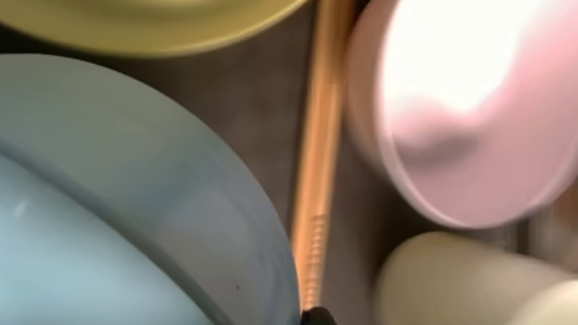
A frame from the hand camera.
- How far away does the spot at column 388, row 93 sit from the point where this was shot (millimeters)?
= 218
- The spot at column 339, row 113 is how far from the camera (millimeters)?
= 208
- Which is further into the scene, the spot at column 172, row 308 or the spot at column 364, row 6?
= spot at column 364, row 6
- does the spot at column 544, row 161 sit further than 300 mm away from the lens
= No.
